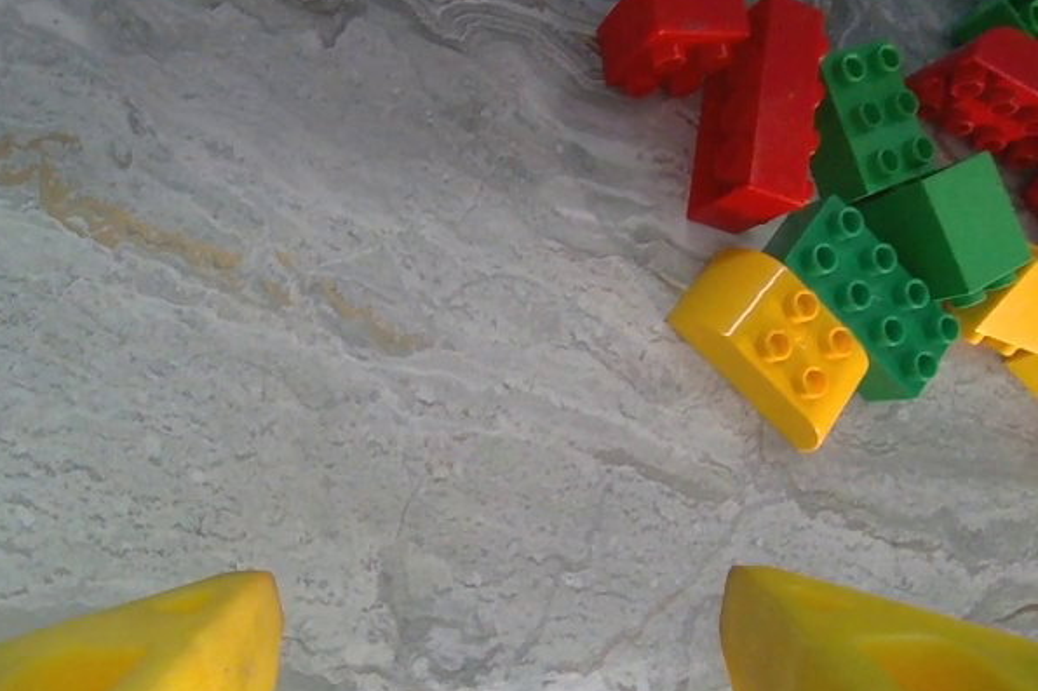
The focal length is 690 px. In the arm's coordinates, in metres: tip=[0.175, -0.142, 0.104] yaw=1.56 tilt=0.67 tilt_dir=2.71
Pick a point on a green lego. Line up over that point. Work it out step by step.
Green lego: pixel (876, 148)
Going straight down, the gripper lands at: (389, 535)
Error right in the image ~ 0.151 m
Error up in the image ~ 0.119 m
Image right, in the arm's axes = (cos(yaw), sin(yaw)) = (cos(1.56), sin(1.56)) = (0.011, 1.000)
Image up, in the arm's axes = (-sin(yaw), cos(yaw)) = (-1.000, 0.011)
Move = error right * image right + error up * image up = 0.151 * (0.011, 1.000) + 0.119 * (-1.000, 0.011) = (-0.117, 0.152) m
Target = tip + move = (0.175, -0.142) + (-0.117, 0.152) = (0.058, 0.010) m
Distance to move = sqrt((-0.117)**2 + 0.152**2) = 0.192 m
Lined up before the move (within 0.02 m)? 0.192 >= 0.02, so no
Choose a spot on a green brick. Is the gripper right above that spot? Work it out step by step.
Green brick: pixel (951, 223)
Going straight down, the gripper lands at: (389, 535)
Error right in the image ~ 0.166 m
Error up in the image ~ 0.092 m
Image right, in the arm's axes = (cos(yaw), sin(yaw)) = (cos(1.56), sin(1.56)) = (0.011, 1.000)
Image up, in the arm's axes = (-sin(yaw), cos(yaw)) = (-1.000, 0.011)
Move = error right * image right + error up * image up = 0.166 * (0.011, 1.000) + 0.092 * (-1.000, 0.011) = (-0.090, 0.167) m
Target = tip + move = (0.175, -0.142) + (-0.090, 0.167) = (0.085, 0.025) m
Distance to move = sqrt((-0.090)**2 + 0.167**2) = 0.190 m
Lined up (within 0.02 m)? 0.190 >= 0.02, so no
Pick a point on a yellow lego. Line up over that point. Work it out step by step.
Yellow lego: pixel (749, 315)
Going straight down, the gripper lands at: (389, 535)
Error right in the image ~ 0.100 m
Error up in the image ~ 0.061 m
Image right, in the arm's axes = (cos(yaw), sin(yaw)) = (cos(1.56), sin(1.56)) = (0.011, 1.000)
Image up, in the arm's axes = (-sin(yaw), cos(yaw)) = (-1.000, 0.011)
Move = error right * image right + error up * image up = 0.100 * (0.011, 1.000) + 0.061 * (-1.000, 0.011) = (-0.060, 0.101) m
Target = tip + move = (0.175, -0.142) + (-0.060, 0.101) = (0.115, -0.041) m
Distance to move = sqrt((-0.060)**2 + 0.101**2) = 0.117 m
Lined up before the move (within 0.02 m)? 0.117 >= 0.02, so no
